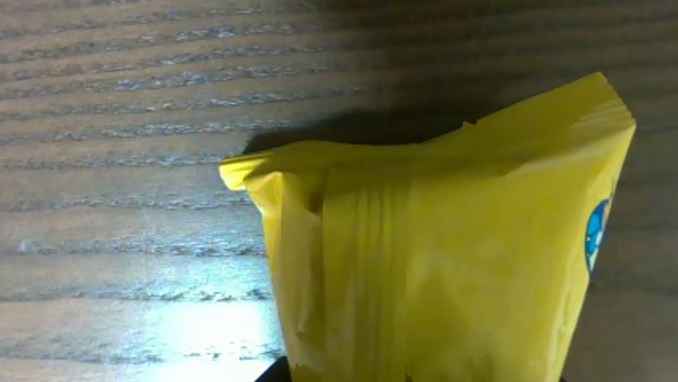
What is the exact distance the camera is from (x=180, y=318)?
10.3 cm

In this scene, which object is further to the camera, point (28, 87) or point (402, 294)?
point (28, 87)

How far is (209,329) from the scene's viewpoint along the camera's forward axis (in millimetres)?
102

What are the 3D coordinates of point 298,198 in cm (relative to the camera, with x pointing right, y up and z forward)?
(-0.5, -0.1, 7.3)

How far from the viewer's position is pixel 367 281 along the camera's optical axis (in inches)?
2.73

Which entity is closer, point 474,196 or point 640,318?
point 474,196

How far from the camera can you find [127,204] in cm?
10.2

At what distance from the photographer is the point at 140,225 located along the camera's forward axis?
0.102 m

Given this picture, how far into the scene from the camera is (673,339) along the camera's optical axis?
0.090 meters

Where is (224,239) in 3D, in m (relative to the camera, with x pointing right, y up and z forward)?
(-0.021, -0.009, 0.100)

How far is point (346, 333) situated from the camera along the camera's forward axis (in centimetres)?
7.0

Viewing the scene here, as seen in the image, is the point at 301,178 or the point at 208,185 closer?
the point at 301,178

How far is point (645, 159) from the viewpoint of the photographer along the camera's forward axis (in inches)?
3.45

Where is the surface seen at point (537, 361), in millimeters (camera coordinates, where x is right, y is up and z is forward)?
(27, -23, 67)

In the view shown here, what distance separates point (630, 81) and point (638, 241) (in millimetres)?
29

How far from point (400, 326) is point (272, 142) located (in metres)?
0.044

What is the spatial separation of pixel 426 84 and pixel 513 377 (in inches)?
2.02

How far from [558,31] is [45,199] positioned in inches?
3.89

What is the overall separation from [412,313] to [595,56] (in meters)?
0.057

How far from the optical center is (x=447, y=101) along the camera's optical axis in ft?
0.301

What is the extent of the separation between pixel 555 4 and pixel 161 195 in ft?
0.259
